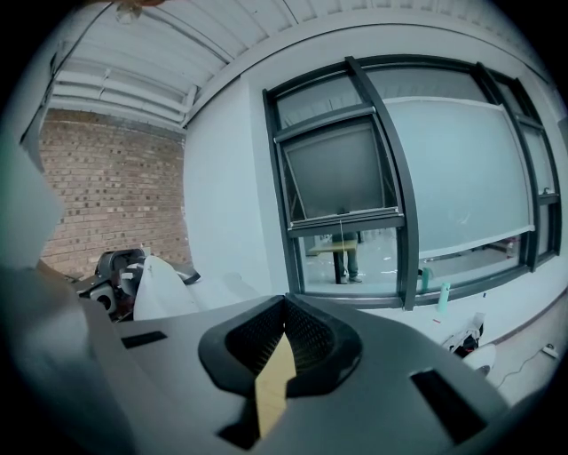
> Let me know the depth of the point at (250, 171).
877 millimeters
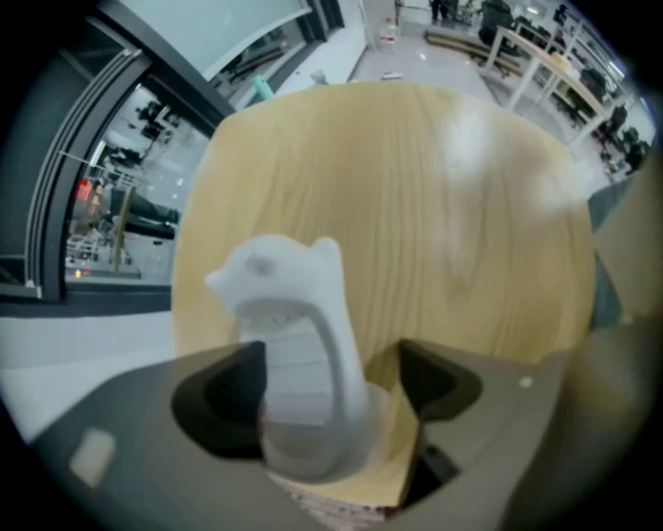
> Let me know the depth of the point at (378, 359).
108 millimeters
